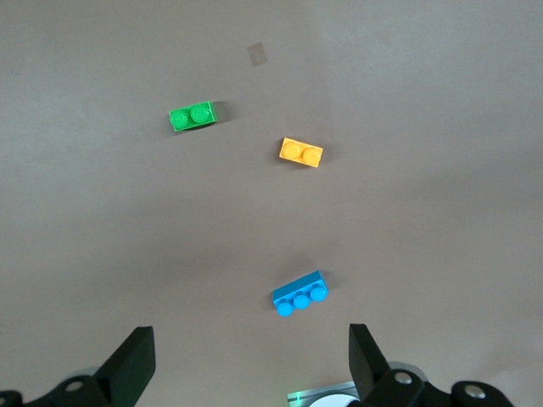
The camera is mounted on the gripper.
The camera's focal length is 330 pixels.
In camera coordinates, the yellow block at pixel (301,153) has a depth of 50.7 cm.
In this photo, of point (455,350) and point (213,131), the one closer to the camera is point (213,131).
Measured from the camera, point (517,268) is 60.6 cm away.
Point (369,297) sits 61.5 cm from the camera.
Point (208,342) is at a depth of 63.2 cm.
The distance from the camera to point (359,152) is 54.5 cm.
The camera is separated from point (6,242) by 57.0 cm.
